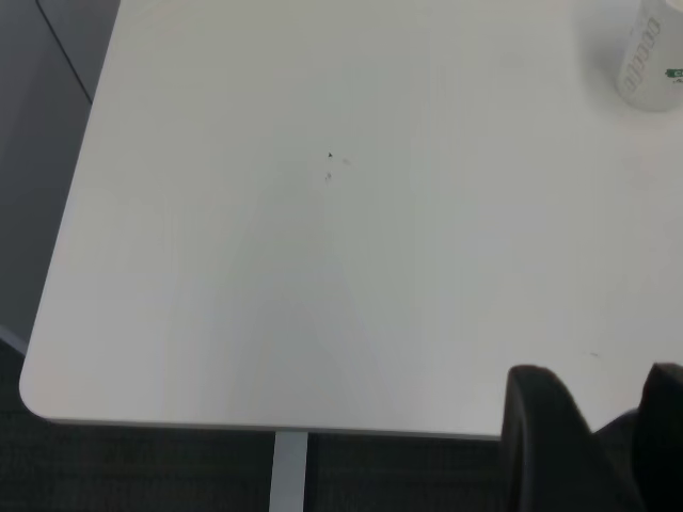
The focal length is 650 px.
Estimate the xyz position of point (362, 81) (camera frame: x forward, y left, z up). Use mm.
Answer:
(605, -13, 169)

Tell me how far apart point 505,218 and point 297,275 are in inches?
6.96

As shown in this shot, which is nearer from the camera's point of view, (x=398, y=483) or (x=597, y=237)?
(x=597, y=237)

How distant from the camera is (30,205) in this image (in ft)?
3.143

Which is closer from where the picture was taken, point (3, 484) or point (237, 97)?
point (237, 97)

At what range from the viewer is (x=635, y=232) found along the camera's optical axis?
529mm

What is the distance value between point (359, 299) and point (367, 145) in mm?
147

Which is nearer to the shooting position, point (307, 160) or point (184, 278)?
point (184, 278)

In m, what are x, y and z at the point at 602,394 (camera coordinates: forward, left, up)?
(0.470, -0.181, -0.093)

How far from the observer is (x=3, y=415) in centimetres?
131.2

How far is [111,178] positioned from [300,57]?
0.207 m

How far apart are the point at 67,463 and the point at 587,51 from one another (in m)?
1.158

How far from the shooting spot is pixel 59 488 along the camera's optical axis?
124.7 centimetres

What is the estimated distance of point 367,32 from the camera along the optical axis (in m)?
0.632

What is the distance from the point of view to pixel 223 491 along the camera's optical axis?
1238 millimetres

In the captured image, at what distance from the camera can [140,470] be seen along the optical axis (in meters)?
1.257

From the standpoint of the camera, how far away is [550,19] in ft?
2.082
